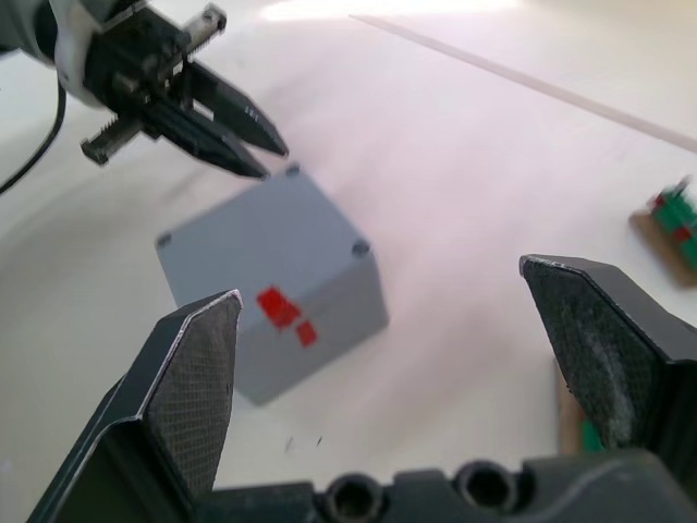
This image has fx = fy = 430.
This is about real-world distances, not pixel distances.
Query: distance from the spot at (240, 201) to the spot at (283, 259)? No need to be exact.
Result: 42 mm
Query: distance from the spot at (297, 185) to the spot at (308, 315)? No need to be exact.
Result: 60 mm
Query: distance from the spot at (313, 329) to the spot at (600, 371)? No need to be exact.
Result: 112 mm
